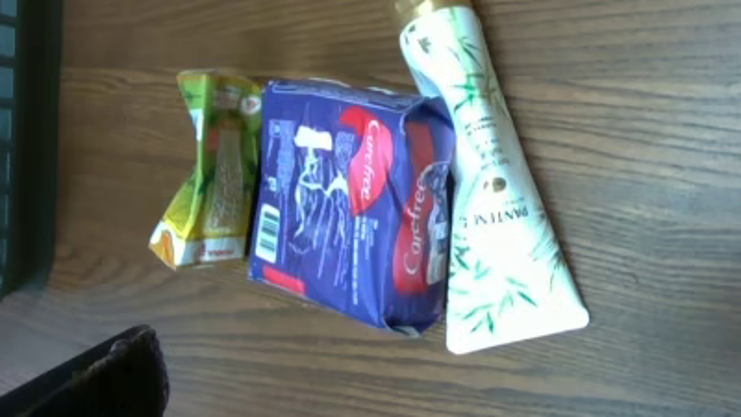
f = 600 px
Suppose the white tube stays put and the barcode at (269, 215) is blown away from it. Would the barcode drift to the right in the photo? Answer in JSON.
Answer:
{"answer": "no"}
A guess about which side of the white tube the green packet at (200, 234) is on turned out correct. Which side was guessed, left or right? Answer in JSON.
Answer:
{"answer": "left"}
